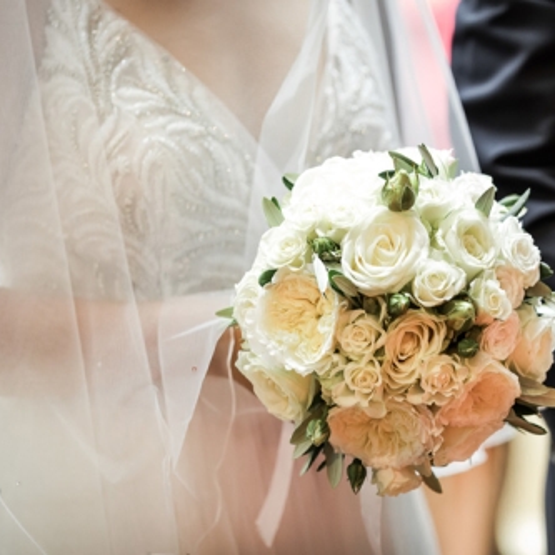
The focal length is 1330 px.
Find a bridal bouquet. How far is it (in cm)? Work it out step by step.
Position in the image: (397, 315)
Opposite edges: (360, 152), (434, 489)
Apparent span = sqrt((434 - 360)**2 + (489 - 152)**2) = 345 px
True span ~ 24.8 cm
Depth = focal length * true span / apparent span = 1330 * 24.8 / 345 = 95.6 cm
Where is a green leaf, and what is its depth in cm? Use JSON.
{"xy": [550, 399], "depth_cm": 99.2}
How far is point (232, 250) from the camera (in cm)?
118.6
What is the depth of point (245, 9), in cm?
128.1
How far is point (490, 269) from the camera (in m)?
0.95
